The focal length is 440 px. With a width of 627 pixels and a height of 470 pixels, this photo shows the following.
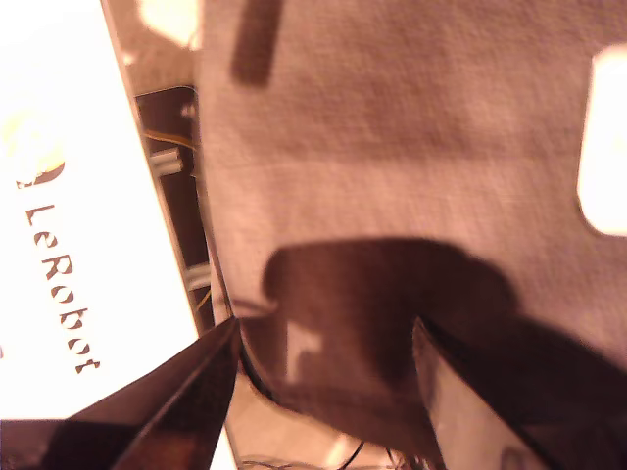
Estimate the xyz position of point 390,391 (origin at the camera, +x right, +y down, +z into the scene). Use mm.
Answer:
(23, 50, 143)

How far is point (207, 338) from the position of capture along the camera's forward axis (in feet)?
0.37

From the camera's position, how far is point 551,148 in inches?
5.40

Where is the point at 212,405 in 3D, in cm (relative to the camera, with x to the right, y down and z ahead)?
(-2.5, 4.0, 10.5)

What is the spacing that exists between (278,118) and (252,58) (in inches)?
0.82

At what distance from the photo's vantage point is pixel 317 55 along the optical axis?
5.52 inches

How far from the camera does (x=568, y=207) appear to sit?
5.42 inches

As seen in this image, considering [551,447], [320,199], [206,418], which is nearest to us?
[551,447]

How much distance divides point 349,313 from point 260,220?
42 millimetres

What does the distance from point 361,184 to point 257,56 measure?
0.174 feet

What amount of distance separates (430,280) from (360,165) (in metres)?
0.04

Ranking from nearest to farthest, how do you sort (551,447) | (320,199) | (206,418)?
(551,447) < (206,418) < (320,199)

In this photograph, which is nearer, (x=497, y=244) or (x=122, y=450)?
(x=122, y=450)

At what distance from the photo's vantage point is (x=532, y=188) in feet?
0.45

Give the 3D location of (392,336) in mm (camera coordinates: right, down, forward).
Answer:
(23, 32, 142)

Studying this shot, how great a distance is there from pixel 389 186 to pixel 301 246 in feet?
0.11

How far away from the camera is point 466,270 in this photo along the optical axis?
13.9 centimetres

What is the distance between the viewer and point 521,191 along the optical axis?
137 mm

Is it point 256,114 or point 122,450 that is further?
point 256,114

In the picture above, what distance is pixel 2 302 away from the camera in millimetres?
153

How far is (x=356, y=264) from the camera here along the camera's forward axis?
0.14 meters

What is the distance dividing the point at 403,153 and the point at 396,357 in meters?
0.07

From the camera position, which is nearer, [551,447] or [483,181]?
[551,447]
